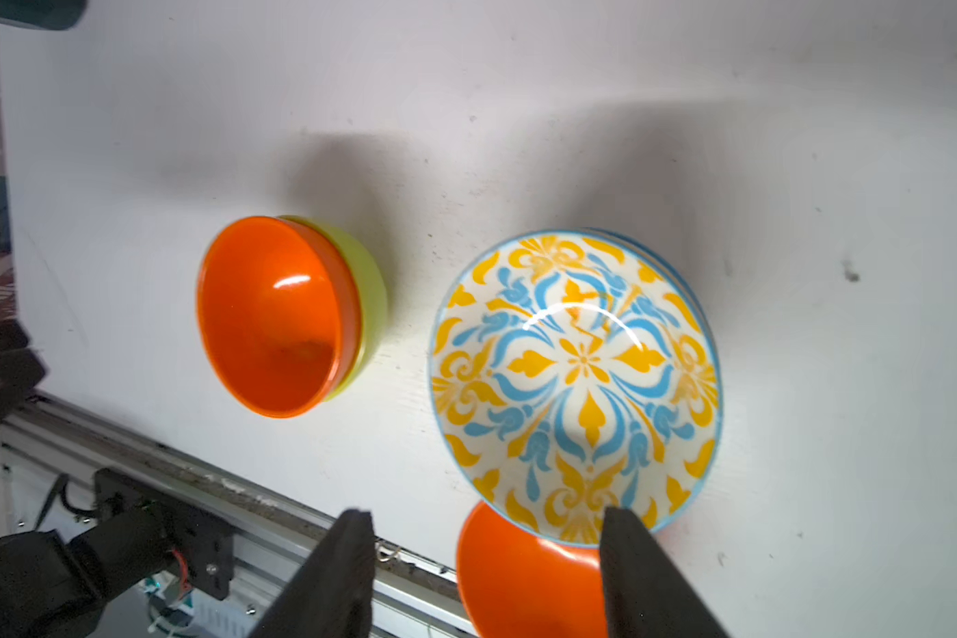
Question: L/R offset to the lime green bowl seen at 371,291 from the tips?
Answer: Probably 7.1 centimeters to the left.

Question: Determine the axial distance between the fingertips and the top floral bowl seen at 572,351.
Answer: Around 12.6 centimeters forward.

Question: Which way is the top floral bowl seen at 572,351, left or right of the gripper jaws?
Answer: My answer: right.

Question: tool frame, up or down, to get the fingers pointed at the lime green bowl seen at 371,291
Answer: For pointing at the lime green bowl seen at 371,291, the required vertical shift in the gripper's own frame is down.

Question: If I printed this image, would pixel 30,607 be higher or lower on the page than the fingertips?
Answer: In the image, pixel 30,607 appears lower than the fingertips.

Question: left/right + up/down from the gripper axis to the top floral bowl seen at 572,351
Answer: It's 4.2 centimeters to the right and 4.7 centimeters down.

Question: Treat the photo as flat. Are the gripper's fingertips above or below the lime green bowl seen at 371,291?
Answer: The gripper's fingertips appear below the lime green bowl seen at 371,291 in the photo.

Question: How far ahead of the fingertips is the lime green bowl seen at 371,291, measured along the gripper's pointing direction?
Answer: It's 18.5 centimeters.

